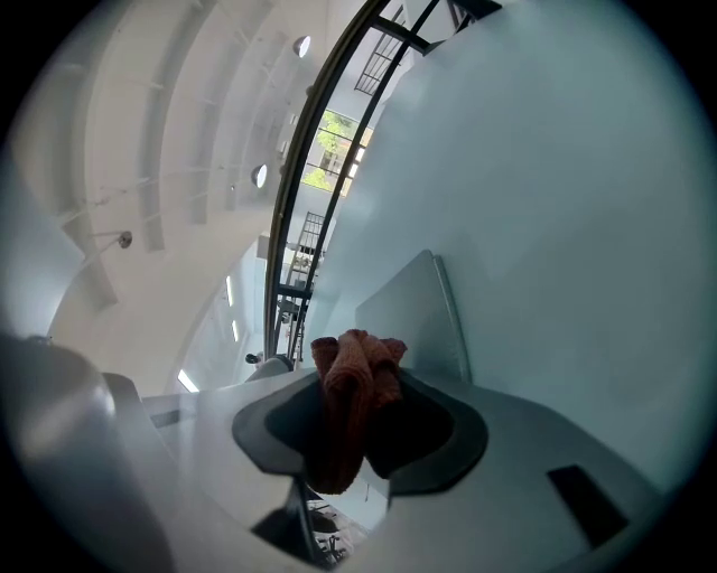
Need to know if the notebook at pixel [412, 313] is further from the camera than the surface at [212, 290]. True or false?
False.
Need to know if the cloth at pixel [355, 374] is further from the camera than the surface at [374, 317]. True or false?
False.
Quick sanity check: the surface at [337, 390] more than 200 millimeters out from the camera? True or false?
False.
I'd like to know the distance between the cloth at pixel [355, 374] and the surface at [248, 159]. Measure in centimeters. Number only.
590.2
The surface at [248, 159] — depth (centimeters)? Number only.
356.0
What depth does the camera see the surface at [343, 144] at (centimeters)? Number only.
506.8
